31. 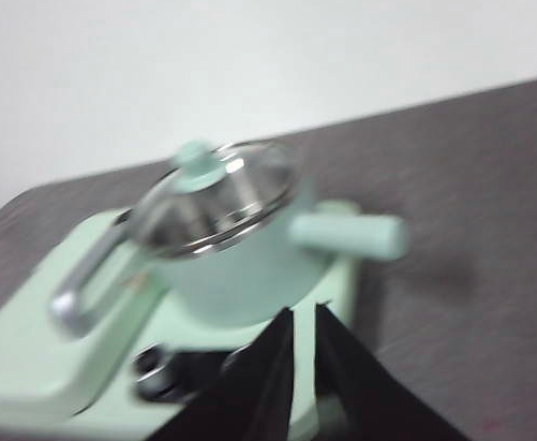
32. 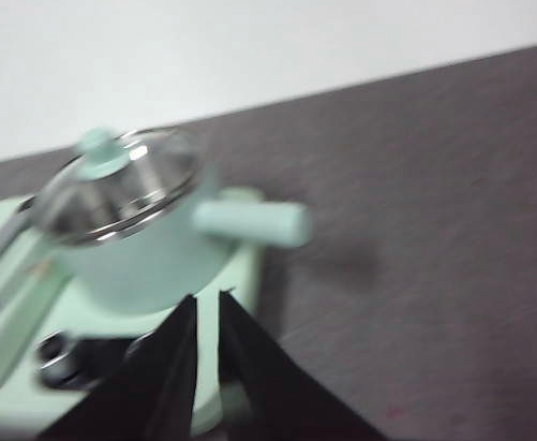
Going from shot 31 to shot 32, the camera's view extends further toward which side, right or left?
right
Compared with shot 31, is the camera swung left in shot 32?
no
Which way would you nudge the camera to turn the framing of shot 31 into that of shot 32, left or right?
right
